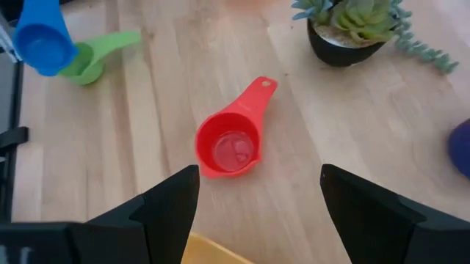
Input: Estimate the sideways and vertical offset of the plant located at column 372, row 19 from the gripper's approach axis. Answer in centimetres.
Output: Right by 13.6 centimetres, up by 8.2 centimetres.
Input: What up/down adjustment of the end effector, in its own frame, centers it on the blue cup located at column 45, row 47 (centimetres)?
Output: Up by 5.4 centimetres.
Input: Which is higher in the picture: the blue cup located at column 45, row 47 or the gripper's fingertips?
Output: The blue cup located at column 45, row 47.
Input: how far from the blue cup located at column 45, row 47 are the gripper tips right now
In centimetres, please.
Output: Roughly 35.1 centimetres.
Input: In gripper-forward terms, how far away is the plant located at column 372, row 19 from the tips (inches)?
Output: Roughly 7.3 inches.
